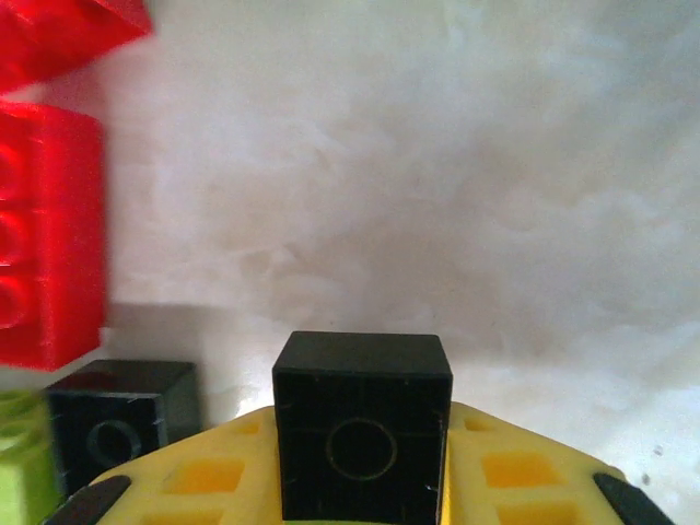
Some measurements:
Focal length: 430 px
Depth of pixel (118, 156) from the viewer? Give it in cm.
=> 12 centimetres
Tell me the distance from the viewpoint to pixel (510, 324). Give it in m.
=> 0.12 metres
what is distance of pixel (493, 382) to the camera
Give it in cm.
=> 12 centimetres
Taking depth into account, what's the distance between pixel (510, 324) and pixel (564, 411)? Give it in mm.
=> 30 millimetres
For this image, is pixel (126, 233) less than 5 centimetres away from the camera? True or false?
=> False
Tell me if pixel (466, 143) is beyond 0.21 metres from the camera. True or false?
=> False
